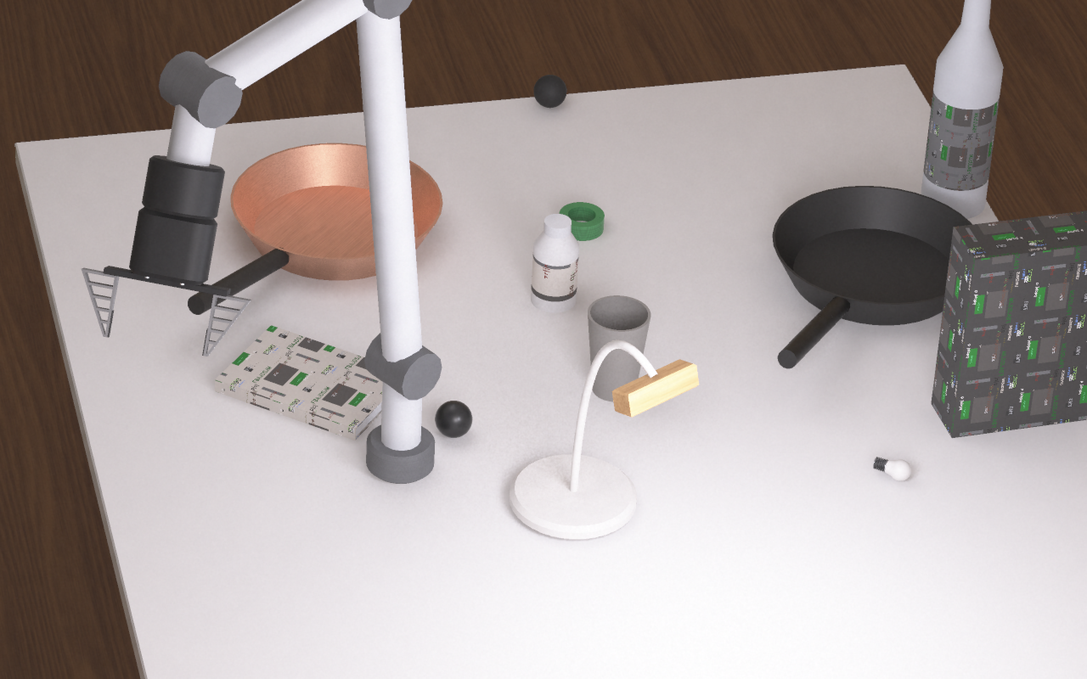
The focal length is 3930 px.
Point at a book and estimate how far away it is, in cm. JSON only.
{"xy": [305, 383], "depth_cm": 420.5}
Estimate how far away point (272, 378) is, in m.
4.210
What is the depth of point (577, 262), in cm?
434.5
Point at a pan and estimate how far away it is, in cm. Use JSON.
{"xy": [314, 216], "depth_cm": 449.1}
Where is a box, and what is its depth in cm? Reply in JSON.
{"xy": [1014, 326], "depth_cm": 413.6}
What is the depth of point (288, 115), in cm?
602.0
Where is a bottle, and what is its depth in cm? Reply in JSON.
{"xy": [554, 266], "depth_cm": 432.5}
